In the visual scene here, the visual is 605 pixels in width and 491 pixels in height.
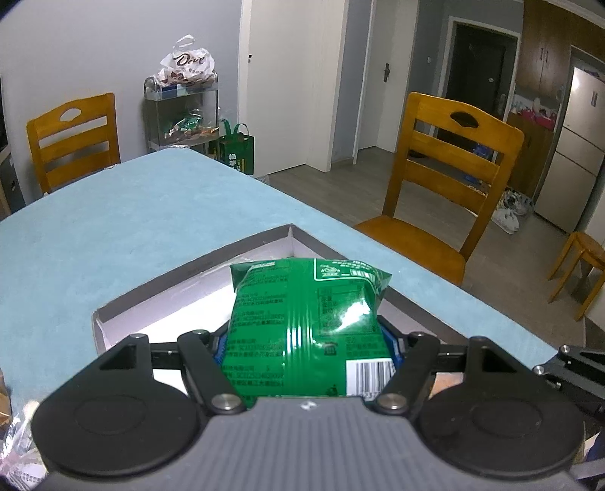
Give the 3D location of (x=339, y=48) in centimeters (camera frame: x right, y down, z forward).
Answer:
(25.3, -151.5, 169.8)

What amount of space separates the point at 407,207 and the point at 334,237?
74.57 inches

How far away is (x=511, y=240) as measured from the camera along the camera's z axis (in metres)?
1.835

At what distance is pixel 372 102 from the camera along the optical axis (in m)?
2.718

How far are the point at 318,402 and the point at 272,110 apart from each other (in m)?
2.019

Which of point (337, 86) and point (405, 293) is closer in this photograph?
point (405, 293)

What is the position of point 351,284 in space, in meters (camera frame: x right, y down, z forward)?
(0.021, 0.016, 0.130)

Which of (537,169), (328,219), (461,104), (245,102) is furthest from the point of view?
(537,169)

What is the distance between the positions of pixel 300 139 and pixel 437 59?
2.531 metres

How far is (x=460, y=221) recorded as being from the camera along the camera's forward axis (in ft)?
6.368

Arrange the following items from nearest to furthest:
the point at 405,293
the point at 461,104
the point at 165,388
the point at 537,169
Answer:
the point at 165,388
the point at 405,293
the point at 461,104
the point at 537,169

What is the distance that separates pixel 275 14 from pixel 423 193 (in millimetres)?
1852

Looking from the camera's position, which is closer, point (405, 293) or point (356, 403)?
point (356, 403)

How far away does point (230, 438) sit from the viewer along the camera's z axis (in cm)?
4.8

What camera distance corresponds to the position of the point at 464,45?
96.40 inches

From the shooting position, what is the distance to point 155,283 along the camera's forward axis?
201mm

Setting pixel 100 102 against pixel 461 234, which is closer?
pixel 100 102

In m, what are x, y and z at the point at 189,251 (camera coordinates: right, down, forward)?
(-0.121, 0.002, 0.275)

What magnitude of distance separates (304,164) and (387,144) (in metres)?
1.345

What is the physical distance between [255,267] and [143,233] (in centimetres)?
22.5

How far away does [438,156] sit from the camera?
0.849m

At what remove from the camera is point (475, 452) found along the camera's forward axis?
0.128 ft

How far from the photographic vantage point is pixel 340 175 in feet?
7.667
